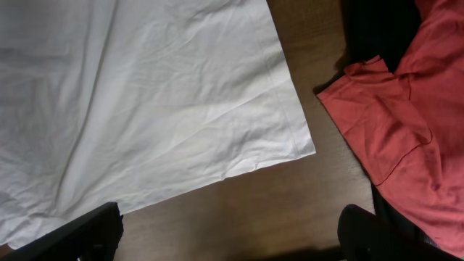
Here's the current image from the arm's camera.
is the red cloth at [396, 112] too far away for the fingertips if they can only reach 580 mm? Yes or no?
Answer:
No
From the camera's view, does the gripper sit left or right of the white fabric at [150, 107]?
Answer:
right
